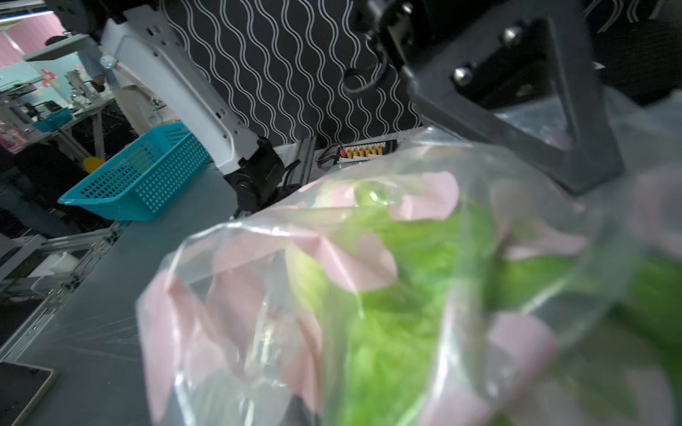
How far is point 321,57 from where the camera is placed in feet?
1.77

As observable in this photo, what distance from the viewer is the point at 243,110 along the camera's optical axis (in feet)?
2.10

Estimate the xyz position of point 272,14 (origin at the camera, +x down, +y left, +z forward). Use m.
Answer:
(-0.375, 0.119, 0.494)

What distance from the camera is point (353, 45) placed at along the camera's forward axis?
0.52 m

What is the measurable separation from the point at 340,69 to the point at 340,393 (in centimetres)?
59.9

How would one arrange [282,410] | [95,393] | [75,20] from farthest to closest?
[95,393] > [75,20] > [282,410]

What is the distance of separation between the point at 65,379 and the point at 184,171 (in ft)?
1.51

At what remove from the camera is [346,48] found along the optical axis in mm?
523

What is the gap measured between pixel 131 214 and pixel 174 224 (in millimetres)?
129

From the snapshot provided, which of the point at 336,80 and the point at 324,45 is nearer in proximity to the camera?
the point at 324,45

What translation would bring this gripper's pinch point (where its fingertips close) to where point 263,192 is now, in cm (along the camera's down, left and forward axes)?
(-7.4, 10.7, 28.5)

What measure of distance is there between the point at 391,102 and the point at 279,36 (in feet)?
0.95

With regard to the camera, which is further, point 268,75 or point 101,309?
point 268,75

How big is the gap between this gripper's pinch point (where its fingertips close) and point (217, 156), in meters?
0.32

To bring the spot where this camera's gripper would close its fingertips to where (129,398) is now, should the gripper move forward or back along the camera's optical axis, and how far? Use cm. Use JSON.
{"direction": "forward", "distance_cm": 22.3}

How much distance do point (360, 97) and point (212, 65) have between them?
36.2 centimetres

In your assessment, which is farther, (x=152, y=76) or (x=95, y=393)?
(x=95, y=393)

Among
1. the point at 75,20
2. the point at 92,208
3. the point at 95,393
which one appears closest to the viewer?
the point at 75,20

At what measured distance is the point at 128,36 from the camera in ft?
0.81

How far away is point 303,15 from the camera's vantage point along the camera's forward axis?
0.49 meters

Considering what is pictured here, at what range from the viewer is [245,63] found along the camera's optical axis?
1.842 ft

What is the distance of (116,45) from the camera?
253mm

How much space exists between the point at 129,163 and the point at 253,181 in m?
0.63

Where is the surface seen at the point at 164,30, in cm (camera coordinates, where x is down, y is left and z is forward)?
(-19.2, 19.3, 27.6)

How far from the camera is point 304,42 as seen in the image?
1.716 ft

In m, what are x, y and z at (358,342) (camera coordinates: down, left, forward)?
(0.038, -0.008, 0.072)

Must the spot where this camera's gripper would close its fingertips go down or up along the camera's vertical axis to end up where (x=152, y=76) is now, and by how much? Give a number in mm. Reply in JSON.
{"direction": "up", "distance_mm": 192}
